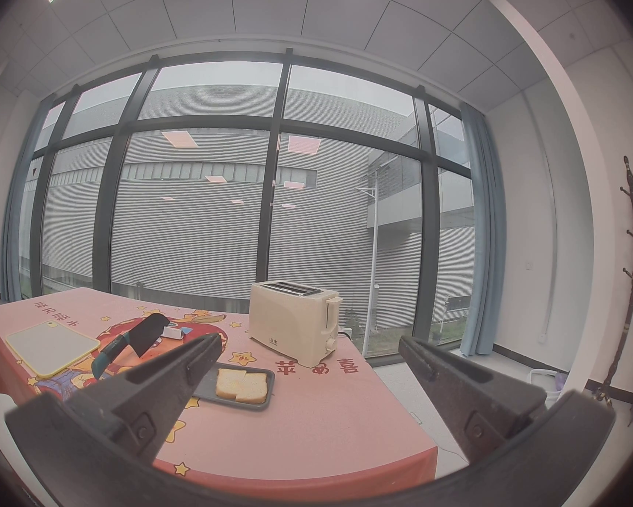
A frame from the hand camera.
Q1. Say the depth of the bread seen at x=241, y=384. Answer in centimeters. Format: JSON
A1. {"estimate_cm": 30}

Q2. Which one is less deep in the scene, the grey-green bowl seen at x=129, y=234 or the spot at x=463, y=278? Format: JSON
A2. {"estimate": null}

Q3. Quick one: depth of the spot at x=357, y=104, in centimeters? Format: JSON
A3. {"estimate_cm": 147}

